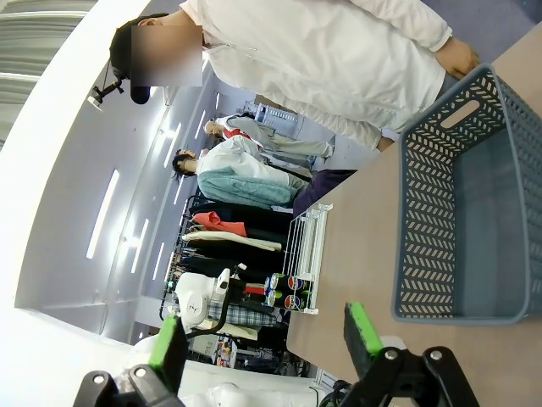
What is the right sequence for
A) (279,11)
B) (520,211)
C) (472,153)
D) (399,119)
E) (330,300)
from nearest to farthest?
(520,211) < (472,153) < (279,11) < (399,119) < (330,300)

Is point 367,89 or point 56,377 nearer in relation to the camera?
point 367,89

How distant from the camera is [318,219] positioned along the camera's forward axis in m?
1.106

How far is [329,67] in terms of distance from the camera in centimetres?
62.3

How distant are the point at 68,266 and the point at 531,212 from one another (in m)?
3.450

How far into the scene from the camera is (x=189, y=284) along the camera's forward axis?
3.242 ft

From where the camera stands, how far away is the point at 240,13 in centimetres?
57.8

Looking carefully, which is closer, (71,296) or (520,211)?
(520,211)

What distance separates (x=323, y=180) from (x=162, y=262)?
165.51 inches

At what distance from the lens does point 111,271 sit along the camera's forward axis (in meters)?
3.604

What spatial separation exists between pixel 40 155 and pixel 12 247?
2.447 feet

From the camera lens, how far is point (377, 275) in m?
0.666

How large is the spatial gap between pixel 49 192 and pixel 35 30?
179.9 cm

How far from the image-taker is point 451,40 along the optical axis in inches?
20.37

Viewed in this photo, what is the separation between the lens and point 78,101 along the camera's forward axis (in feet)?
6.633

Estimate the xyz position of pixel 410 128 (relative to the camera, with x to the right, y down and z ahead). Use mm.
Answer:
(222, -129, 444)

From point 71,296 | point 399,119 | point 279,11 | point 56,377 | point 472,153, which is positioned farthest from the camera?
point 71,296

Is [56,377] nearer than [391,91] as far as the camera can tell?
No

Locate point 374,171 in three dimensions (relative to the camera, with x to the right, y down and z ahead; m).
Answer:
(0.279, -0.102, 0.793)

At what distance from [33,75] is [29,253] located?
5.478ft

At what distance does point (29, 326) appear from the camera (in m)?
1.451

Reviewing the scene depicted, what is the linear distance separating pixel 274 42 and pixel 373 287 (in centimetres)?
59.4

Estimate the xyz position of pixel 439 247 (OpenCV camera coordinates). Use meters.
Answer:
(0.266, 0.059, 0.432)
